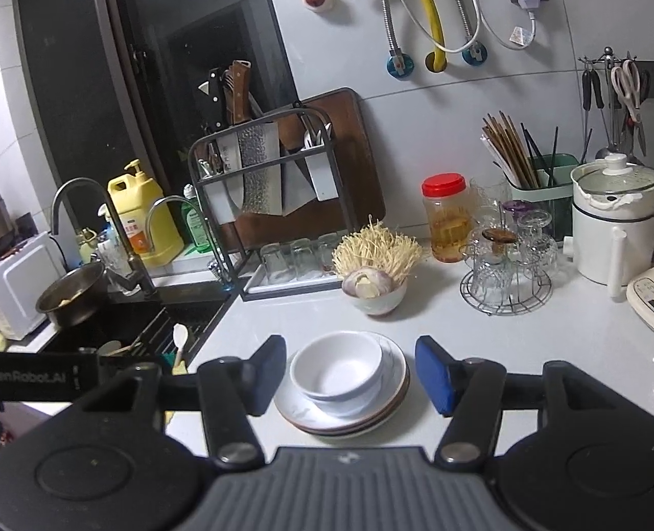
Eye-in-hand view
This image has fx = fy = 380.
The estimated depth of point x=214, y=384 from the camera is 3.3 inches.
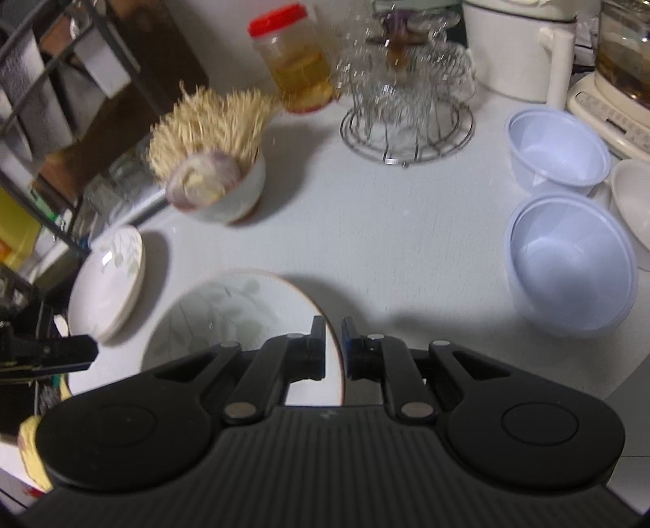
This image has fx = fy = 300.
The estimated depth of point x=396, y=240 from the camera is 10.5 inches.
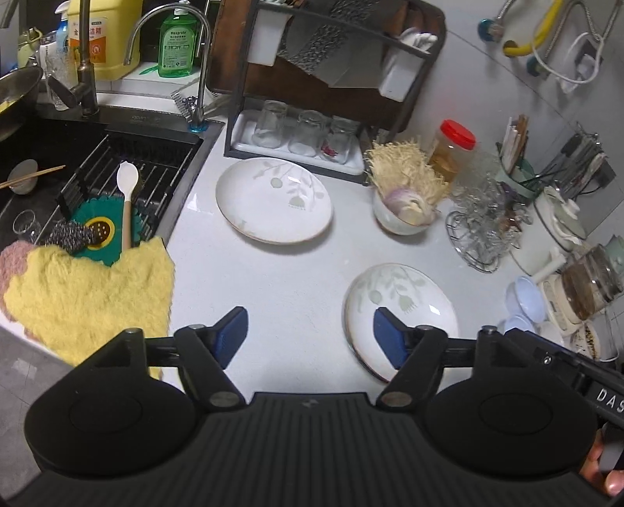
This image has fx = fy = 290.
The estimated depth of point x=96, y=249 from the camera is 16.1 inches.
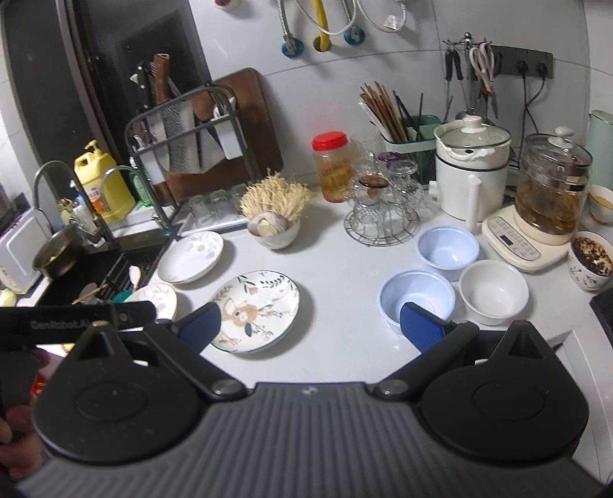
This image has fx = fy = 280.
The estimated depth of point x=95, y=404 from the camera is 1.5 inches.
